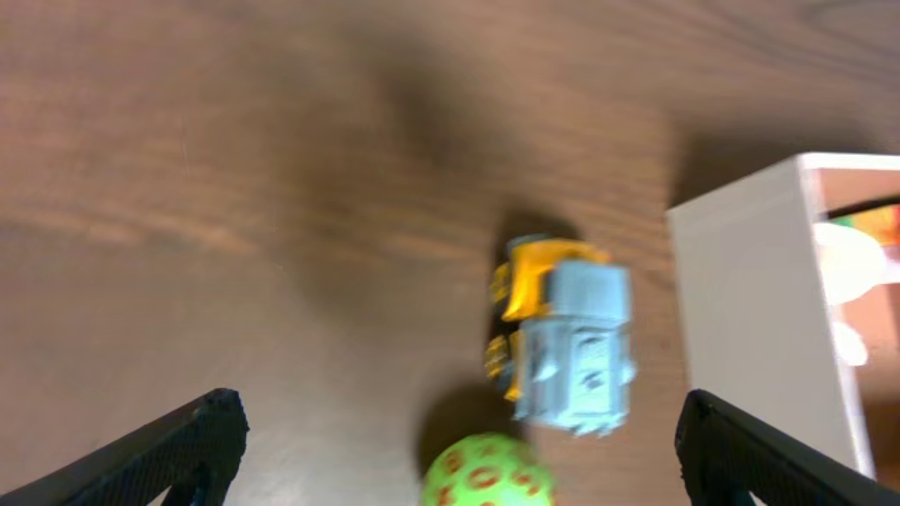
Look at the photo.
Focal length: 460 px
[INFO] the light green ball at 485,472 along-axis offset from the gripper tips: 0.070 metres
[INFO] the light green ball at 485,472 vert. offset from the tool axis, wrist cam: 0.107 metres down
[INFO] required lateral move for the light green ball at 485,472: right
